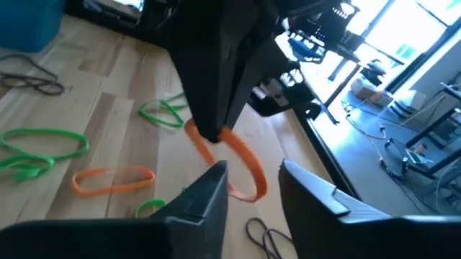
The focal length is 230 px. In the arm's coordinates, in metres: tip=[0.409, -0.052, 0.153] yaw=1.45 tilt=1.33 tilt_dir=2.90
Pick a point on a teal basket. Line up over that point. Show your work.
Teal basket: pixel (31, 17)
Spot straight below the gripper: (257, 169)
Gap right in the picture ≈ -0.258 m
Gap up in the picture ≈ 0.253 m
Picture right, in the arm's axes = (cos(yaw), sin(yaw)) = (cos(1.45), sin(1.45)) = (0.121, 0.993)
Picture up, in the arm's axes = (-sin(yaw), cos(yaw)) = (-0.993, 0.121)
Move = gap right * picture right + gap up * picture up = -0.258 * (0.121, 0.993) + 0.253 * (-0.993, 0.121) = (-0.282, -0.226) m
Target = tip + move = (0.409, -0.052) + (-0.282, -0.226) = (0.127, -0.278) m
Distance to move = sqrt((-0.282)^2 + (-0.226)^2) = 0.361 m
Lined up already (within 0.02 m)? 0.361 >= 0.02, so no
